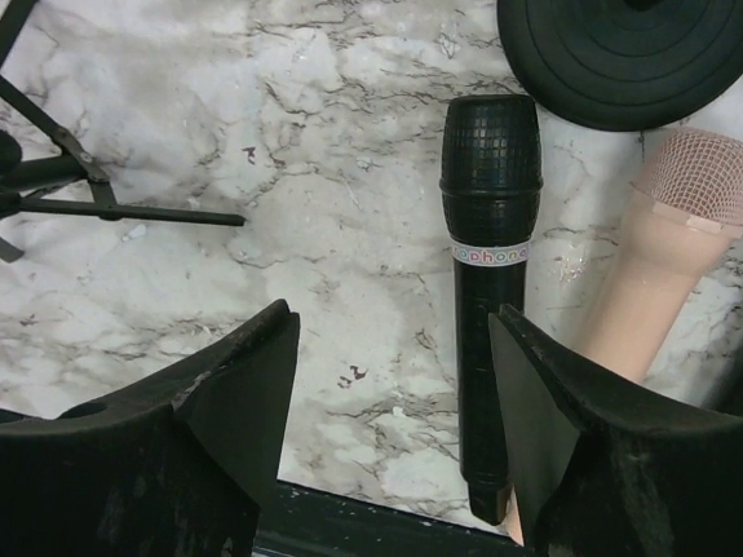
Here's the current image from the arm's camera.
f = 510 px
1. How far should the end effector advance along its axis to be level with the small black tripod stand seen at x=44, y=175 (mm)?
90 mm
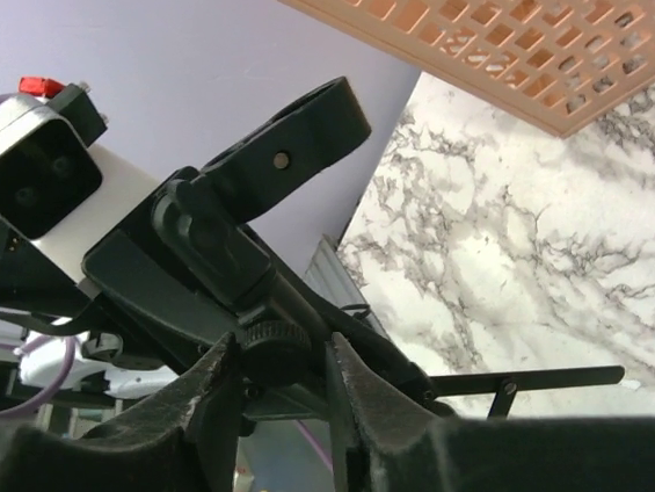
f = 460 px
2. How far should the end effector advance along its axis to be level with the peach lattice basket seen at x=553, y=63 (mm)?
243 mm
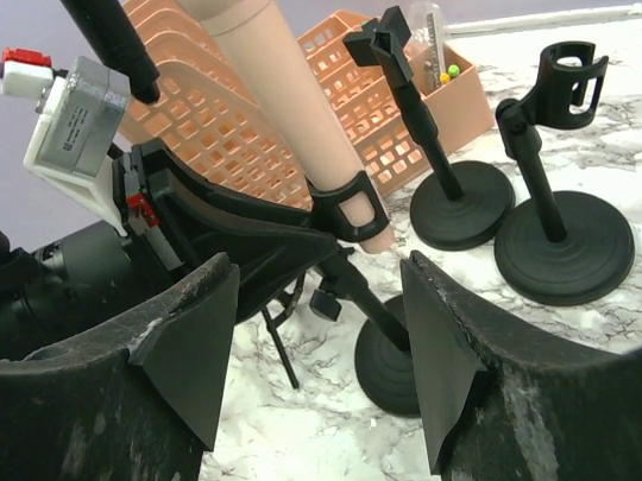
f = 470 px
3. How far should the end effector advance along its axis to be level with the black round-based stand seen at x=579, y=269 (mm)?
120 mm
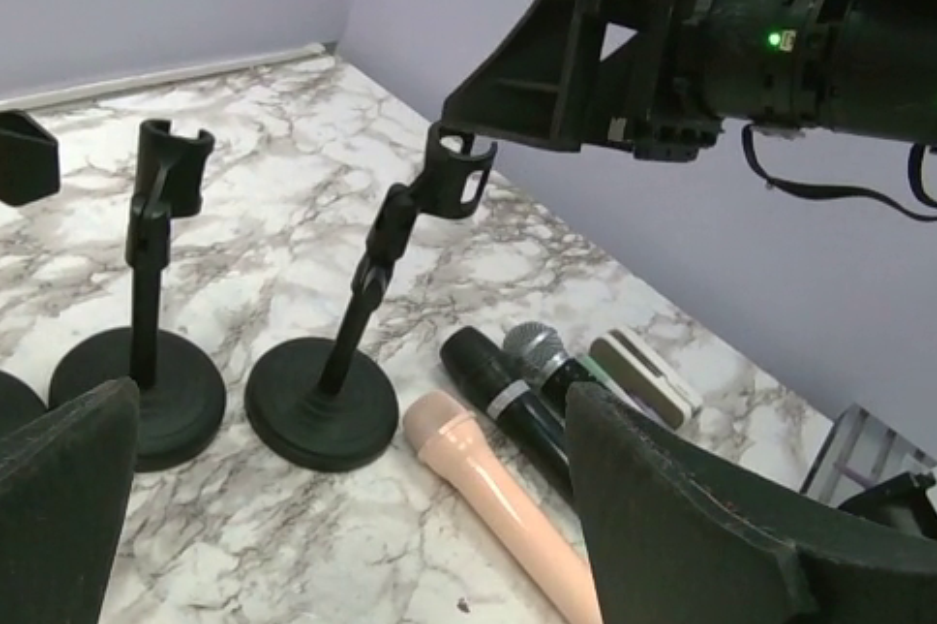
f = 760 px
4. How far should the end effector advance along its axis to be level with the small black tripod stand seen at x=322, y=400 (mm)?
208 mm
